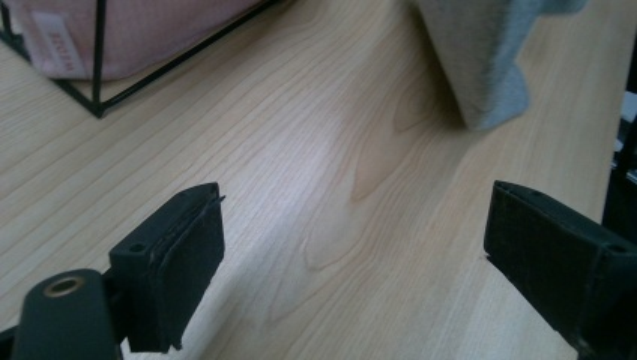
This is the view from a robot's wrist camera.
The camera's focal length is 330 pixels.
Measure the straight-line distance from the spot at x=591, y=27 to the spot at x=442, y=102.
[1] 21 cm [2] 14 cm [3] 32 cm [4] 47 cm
1
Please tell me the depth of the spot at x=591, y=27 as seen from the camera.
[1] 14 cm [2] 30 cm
2
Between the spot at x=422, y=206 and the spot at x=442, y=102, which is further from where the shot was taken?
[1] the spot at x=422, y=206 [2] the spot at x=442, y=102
2
